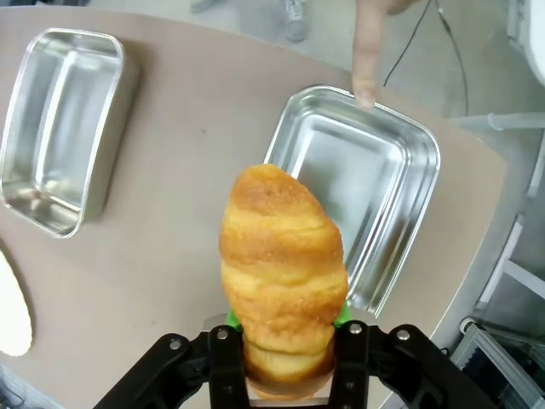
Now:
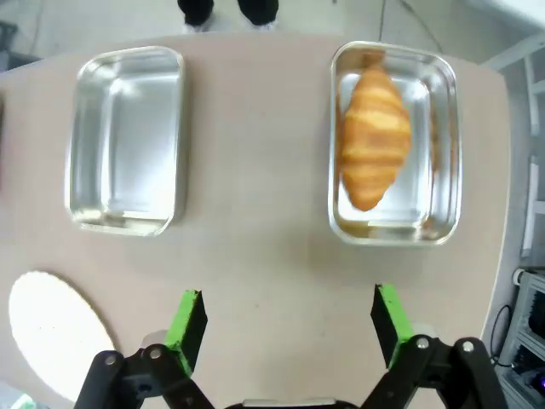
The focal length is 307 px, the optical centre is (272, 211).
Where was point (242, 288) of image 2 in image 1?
[146, 298]
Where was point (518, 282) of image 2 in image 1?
[464, 331]
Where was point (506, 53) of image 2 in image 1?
[528, 116]
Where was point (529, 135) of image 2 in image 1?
[524, 194]
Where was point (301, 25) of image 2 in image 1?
[330, 9]
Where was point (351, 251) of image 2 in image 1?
hidden
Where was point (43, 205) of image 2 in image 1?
out of view
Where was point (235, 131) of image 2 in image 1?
[171, 142]
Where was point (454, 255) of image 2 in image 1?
hidden
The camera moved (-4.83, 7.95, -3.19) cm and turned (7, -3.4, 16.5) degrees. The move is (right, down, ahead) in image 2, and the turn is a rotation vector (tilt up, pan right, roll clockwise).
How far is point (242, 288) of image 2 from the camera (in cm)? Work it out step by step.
In image 1: (146, 298)
Lens distortion: too large to triangulate
Estimated depth: about 32.6 cm
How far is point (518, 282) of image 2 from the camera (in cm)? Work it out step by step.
In image 1: (464, 331)
Lens distortion: too large to triangulate
Estimated depth: about 115.1 cm
